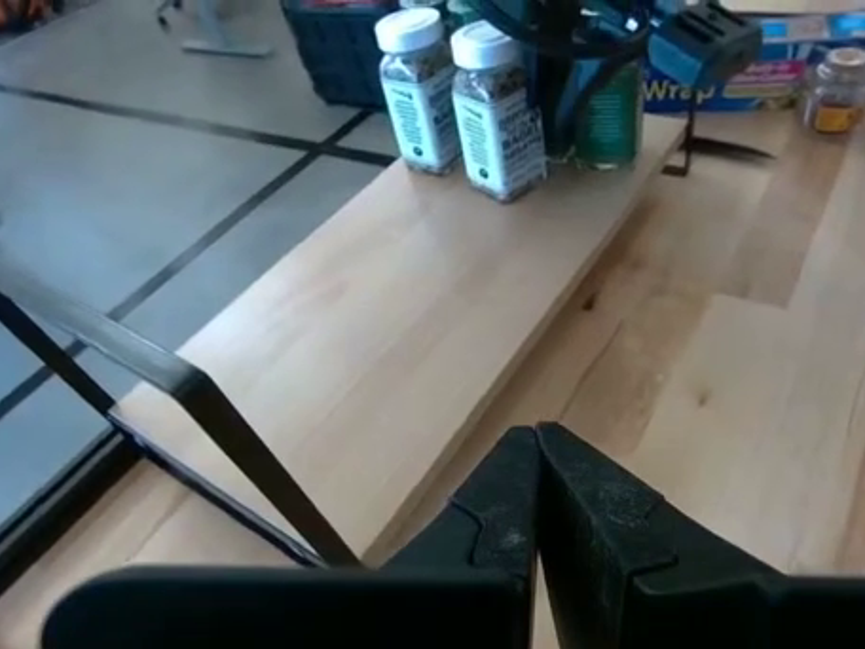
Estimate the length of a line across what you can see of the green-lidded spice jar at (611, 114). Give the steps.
Real size ≈ 4.1 cm
Edges: (579, 114), (642, 114)
Apparent size = 642 − 579 = 63 px
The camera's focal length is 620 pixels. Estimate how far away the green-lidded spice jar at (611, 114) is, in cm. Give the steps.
Depth = focal length × real size / apparent size = 620 × 4.1 / 63 = 40.3 cm
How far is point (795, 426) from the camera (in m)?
0.32
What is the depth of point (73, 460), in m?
0.37
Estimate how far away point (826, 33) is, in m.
0.49
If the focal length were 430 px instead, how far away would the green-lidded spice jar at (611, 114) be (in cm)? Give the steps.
Depth = focal length × real size / apparent size = 430 × 4.1 / 63 = 28.0 cm
